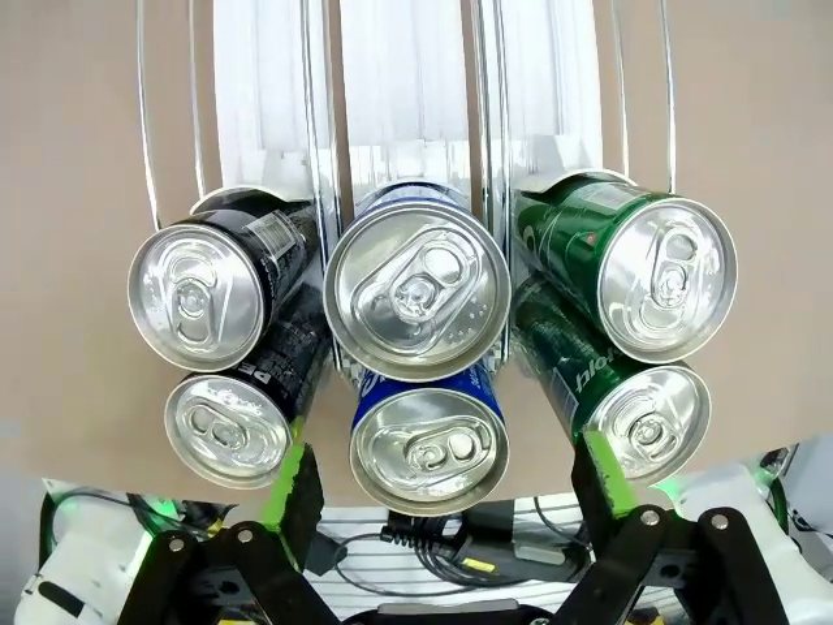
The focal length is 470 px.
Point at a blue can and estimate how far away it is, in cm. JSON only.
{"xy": [430, 442], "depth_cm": 14.1}
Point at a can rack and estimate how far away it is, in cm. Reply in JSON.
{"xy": [492, 163], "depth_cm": 24.1}
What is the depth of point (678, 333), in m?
0.13
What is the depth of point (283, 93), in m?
0.23
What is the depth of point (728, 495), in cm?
46.2
